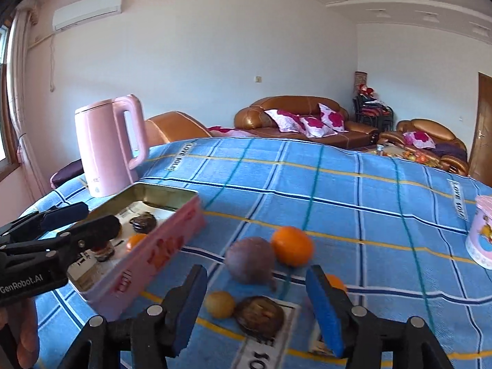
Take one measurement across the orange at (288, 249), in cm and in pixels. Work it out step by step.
Physical size ≈ 3.9 cm
Opposite edges: (278, 259), (305, 233)
Apparent size = √((305 - 278)² + (259 - 233)²) = 37 px
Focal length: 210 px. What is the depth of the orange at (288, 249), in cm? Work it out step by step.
Depth = focal length × physical size / apparent size = 210 × 3.9 / 37 = 22.1 cm
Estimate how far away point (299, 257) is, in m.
0.205
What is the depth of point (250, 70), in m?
2.274
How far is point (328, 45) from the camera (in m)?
2.649
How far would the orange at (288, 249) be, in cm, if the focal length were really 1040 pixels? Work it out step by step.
Depth = focal length × physical size / apparent size = 1040 × 3.9 / 37 = 109.6 cm
